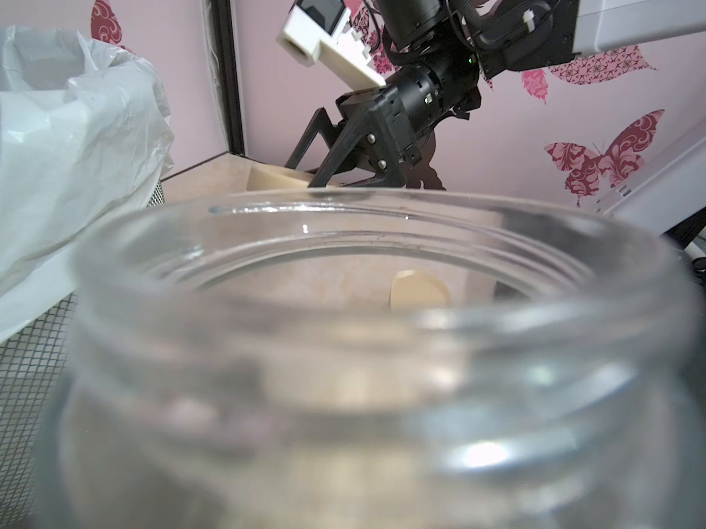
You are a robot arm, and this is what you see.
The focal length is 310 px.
* **depth of the spot at 678,216 (millimeters):** 289
* **the spot at 375,152 depth estimate (millimeters):** 233
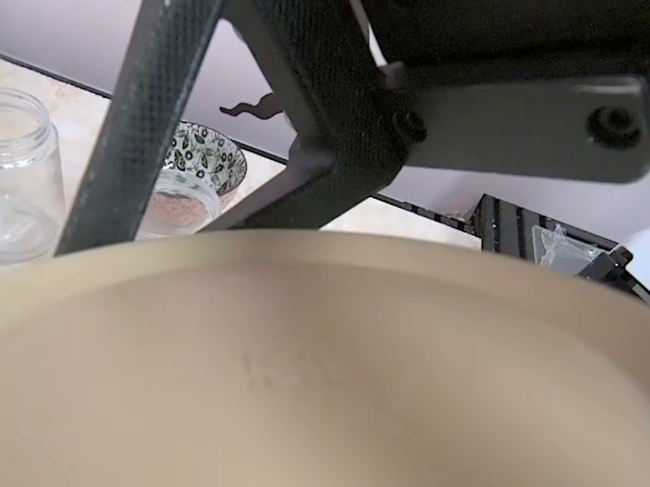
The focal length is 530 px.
* **depth of the spot at 265,5 (millimeters):** 89
* **the spot at 268,13 depth estimate (millimeters):** 90
